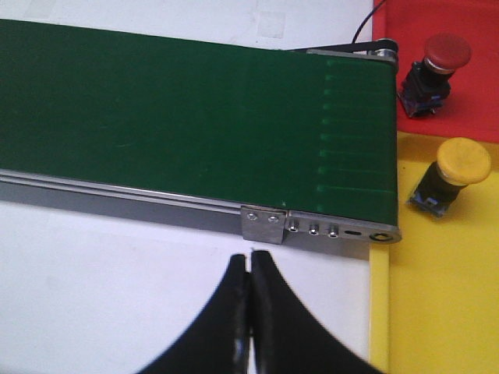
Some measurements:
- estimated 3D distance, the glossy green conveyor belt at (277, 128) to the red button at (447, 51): 16 centimeters.
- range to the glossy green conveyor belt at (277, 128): 30 centimeters.
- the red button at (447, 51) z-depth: 33 centimeters.
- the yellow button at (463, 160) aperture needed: 4 centimeters.
